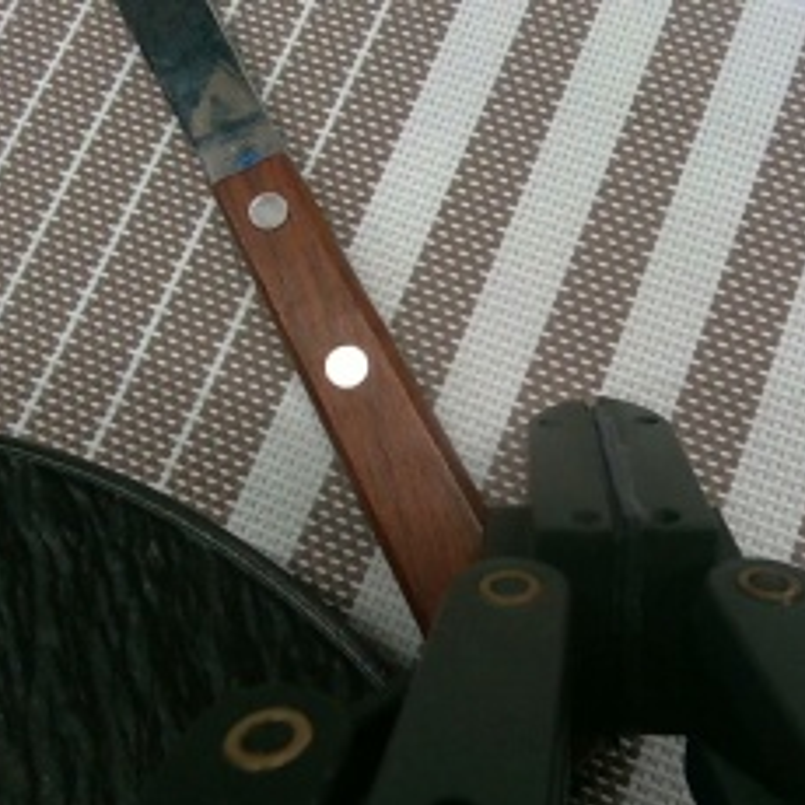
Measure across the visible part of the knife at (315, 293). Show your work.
Real size ≈ 1.2 cm
Endpoints: (272, 314), (351, 276)
Size in the image = √((351 − 272)² + (314 − 276)²) = 88 px
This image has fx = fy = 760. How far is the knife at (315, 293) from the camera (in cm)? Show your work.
Distance from the camera = focal length × real size ÷ size in the image = 760 × 1.2 ÷ 88 = 10.4 cm
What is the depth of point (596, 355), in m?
0.115
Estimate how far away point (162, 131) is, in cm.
12.6
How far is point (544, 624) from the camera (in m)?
0.063
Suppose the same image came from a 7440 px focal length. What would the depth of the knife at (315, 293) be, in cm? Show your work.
Distance from the camera = focal length × real size ÷ size in the image = 7440 × 1.2 ÷ 88 = 101.5 cm
